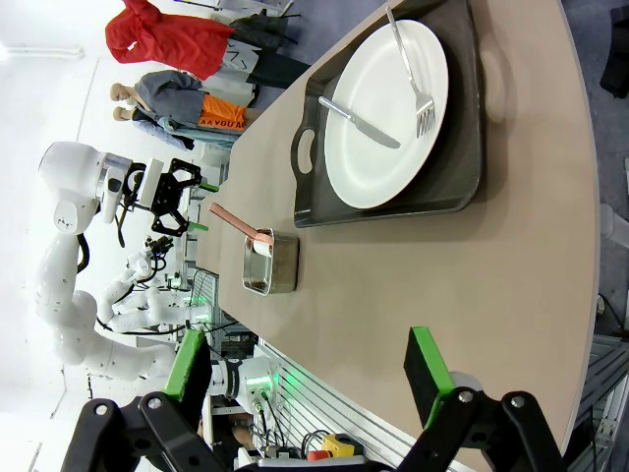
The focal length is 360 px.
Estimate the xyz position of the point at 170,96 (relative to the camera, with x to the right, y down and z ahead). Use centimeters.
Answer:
(-128.4, -128.7, 279.8)

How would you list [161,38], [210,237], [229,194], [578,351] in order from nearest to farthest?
1. [578,351]
2. [229,194]
3. [161,38]
4. [210,237]

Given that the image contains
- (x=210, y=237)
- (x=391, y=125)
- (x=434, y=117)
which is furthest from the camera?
(x=210, y=237)

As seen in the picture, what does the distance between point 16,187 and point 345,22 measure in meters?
4.504

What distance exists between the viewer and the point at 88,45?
3.919 m

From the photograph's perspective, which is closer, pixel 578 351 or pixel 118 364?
pixel 578 351

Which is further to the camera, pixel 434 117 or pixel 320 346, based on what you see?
pixel 320 346

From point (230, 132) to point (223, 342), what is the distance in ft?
6.754

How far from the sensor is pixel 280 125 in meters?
0.826

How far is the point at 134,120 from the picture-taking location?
3.110m

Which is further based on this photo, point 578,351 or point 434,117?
point 434,117

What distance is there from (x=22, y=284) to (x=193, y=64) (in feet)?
12.462

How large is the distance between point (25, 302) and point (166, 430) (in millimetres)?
5179

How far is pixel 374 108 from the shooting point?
464mm

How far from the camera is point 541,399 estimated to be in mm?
230

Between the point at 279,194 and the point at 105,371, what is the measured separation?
64.6 cm

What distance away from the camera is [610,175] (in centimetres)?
83.7

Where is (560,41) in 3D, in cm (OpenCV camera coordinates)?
(21.9, -17.8, 22.5)

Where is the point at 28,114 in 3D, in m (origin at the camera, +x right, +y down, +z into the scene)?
(-4.012, -1.785, 3.576)

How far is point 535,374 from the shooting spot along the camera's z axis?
0.241 metres

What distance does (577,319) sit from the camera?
216 millimetres

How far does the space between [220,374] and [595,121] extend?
58.67 inches

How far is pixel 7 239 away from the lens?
3424mm
